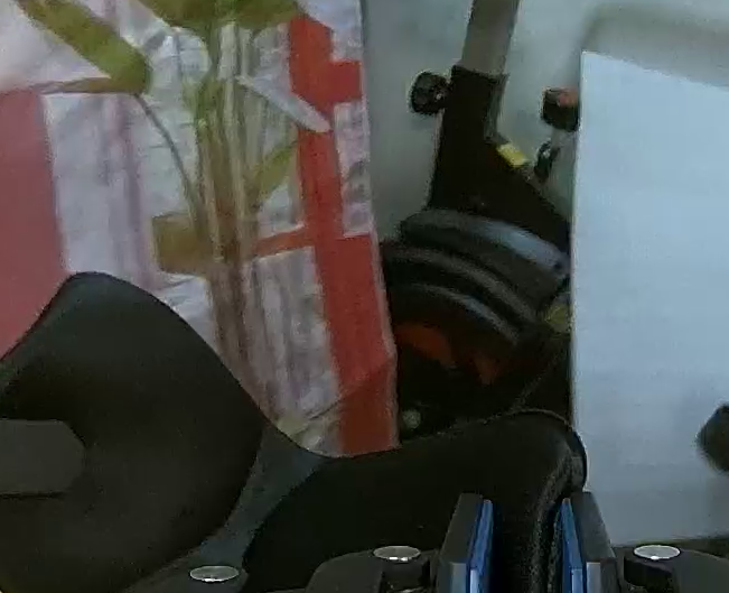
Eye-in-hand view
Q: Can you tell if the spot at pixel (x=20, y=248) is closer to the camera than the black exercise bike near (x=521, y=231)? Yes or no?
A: yes
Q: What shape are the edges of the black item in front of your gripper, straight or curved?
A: Its edges are smoothly curved.
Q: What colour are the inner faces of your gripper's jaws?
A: Blue
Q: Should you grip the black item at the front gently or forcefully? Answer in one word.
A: Gently
